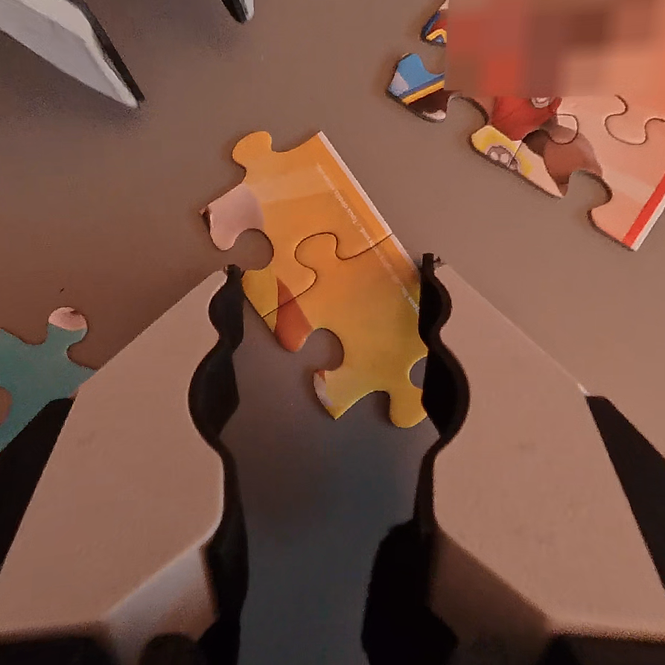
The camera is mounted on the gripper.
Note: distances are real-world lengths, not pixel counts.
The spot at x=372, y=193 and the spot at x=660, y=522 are 10.7 centimeters apart.
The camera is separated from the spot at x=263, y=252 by 15.6 centimeters.
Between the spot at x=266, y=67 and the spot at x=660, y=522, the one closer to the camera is the spot at x=660, y=522.
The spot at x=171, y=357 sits 10.0 centimeters from the camera.
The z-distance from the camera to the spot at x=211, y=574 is 7.1 centimeters.
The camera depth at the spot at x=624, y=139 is 15.7 centimeters.
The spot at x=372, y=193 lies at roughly 15.8 centimeters from the camera.
